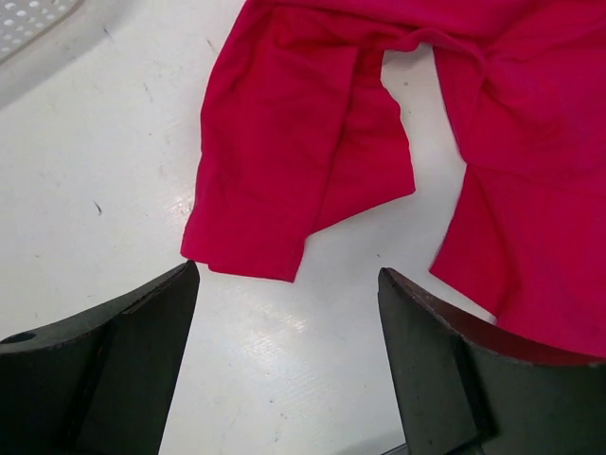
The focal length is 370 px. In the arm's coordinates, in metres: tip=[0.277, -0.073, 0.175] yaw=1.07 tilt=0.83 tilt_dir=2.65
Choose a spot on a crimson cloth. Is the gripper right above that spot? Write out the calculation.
Crimson cloth: at (306, 142)
Where the gripper would land: (298, 242)
Error right in the picture ≈ 0.005 m
Error up in the picture ≈ 0.080 m
Picture right, in the arm's axes = (cos(yaw), sin(yaw)) = (cos(1.07), sin(1.07)) = (0.480, 0.877)
Picture up, in the arm's axes = (-sin(yaw), cos(yaw)) = (-0.877, 0.480)
Move = error right × picture right + error up × picture up = 0.005 × (0.480, 0.877) + 0.080 × (-0.877, 0.480) = (-0.068, 0.043) m
New position = tip + move = (0.277, -0.073) + (-0.068, 0.043) = (0.209, -0.030) m
Length of the move = √((-0.068)² + 0.043²) = 0.080 m
Lined up (within 0.02 m)? 0.080 ≥ 0.02, so no
